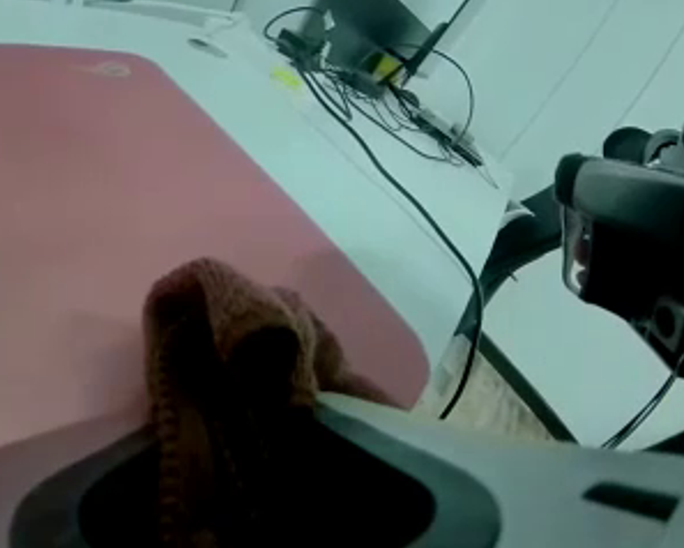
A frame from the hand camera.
**Estimate the distance from the camera to the cloth at (226, 348).**
8.1 cm.

**The point at (355, 431) or the point at (58, 328): which one is farther away from the camera?**
The point at (58, 328).

**how far away is the point at (58, 378) from the camera in this shot**
9.6 cm.

**Can you tell me which is farther away, the point at (114, 346) or the point at (360, 28)?**
The point at (360, 28).

**Say how much deeper the point at (443, 3) sits than the point at (321, 215).**
89.7 cm.

**Let me check the distance from the point at (321, 215) to the cloth at (226, 348).**
20.8 cm.

**Give the 3D distance separating the point at (114, 346) and the point at (355, 431).**
10.0 cm.

